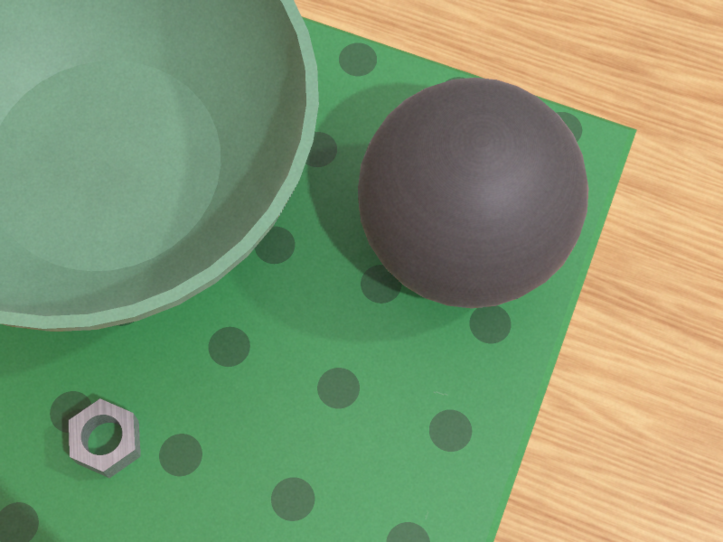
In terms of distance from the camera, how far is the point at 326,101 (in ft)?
1.13

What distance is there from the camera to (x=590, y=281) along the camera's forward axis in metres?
1.06

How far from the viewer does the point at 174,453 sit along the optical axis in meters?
0.31

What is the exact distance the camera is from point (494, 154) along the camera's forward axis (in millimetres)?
277

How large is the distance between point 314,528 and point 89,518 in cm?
5.6

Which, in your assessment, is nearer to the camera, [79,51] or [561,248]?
[561,248]

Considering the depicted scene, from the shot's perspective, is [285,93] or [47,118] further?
[47,118]

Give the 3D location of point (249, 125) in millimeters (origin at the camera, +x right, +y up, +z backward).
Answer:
(-30, 39, -330)

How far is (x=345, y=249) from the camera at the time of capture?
1.081 feet

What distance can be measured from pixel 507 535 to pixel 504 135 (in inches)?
29.46

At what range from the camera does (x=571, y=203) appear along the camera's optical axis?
0.29 m

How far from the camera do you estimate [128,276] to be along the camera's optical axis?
1.045 feet

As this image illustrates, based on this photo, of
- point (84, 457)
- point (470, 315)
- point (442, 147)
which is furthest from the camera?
point (470, 315)

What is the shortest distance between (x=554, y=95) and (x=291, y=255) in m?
0.83

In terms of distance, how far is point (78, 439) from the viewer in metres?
0.30

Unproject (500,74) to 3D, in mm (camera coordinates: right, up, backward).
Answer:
(128, 181, -1130)

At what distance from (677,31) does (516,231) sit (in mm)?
931
